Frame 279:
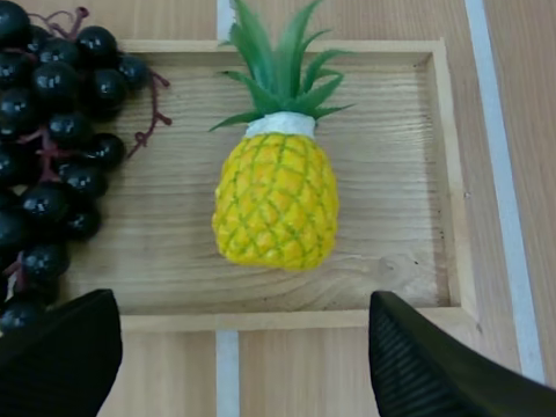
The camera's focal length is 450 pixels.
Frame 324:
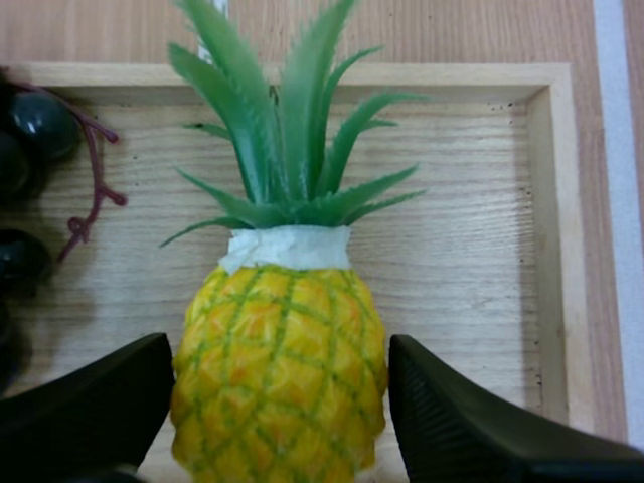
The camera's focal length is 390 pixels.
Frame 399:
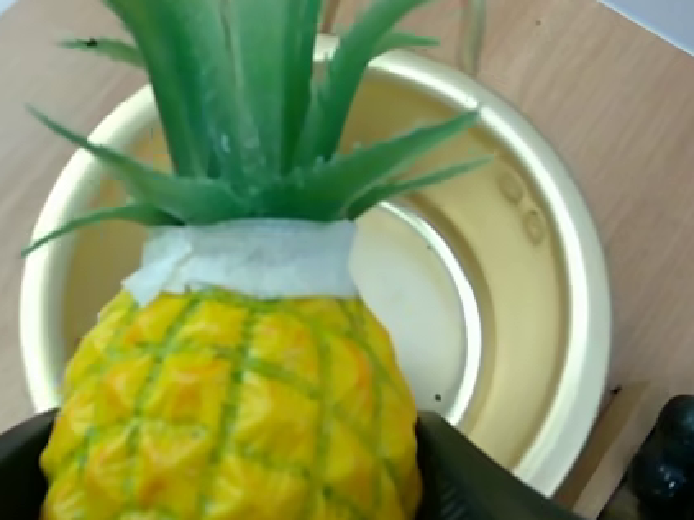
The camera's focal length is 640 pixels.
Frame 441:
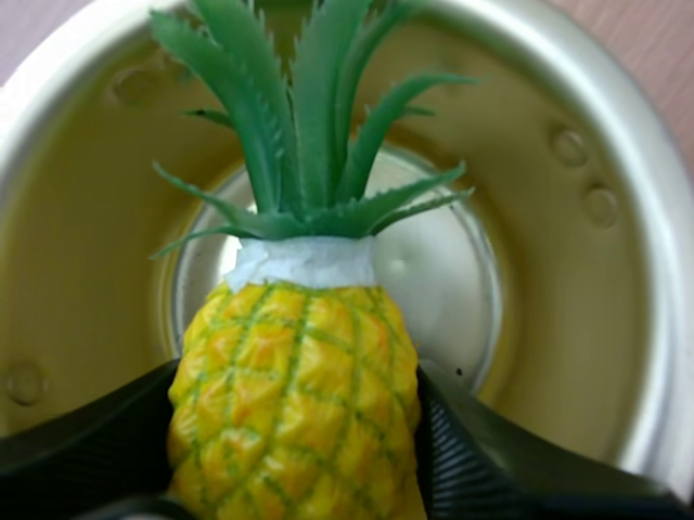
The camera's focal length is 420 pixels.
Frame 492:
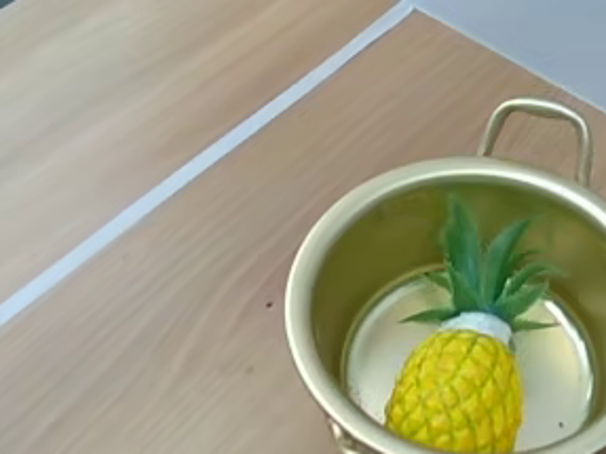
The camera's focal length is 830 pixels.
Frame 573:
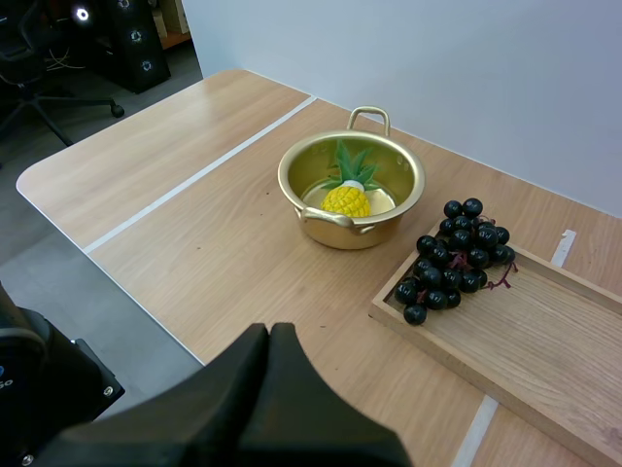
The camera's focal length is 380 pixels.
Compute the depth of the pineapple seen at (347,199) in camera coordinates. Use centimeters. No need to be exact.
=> 42
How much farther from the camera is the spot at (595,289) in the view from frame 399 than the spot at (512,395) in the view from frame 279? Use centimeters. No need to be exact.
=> 11
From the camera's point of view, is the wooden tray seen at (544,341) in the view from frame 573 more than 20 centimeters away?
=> yes
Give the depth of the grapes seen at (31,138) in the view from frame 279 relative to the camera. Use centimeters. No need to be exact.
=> 23
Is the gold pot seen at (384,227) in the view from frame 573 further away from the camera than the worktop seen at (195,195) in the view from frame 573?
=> no
